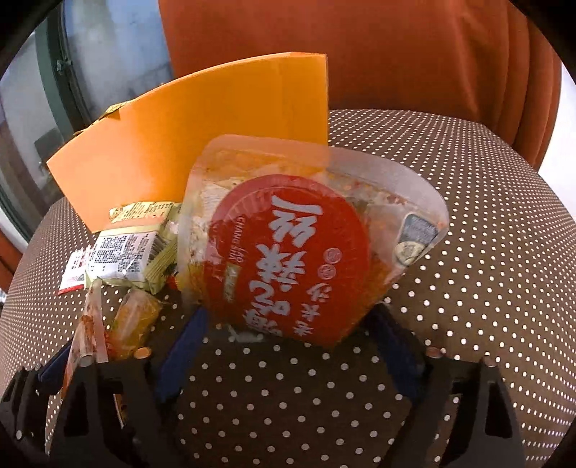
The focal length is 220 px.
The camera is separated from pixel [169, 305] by 140 mm.
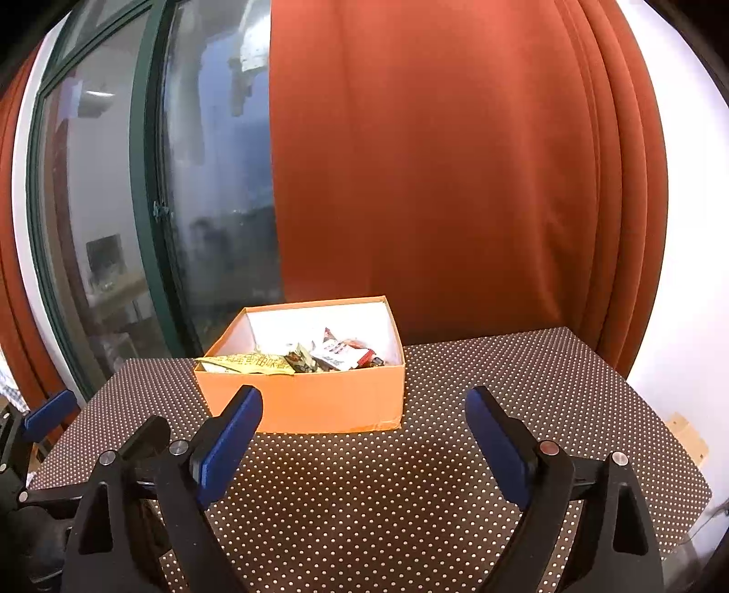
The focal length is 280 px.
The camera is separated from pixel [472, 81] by 446 mm.
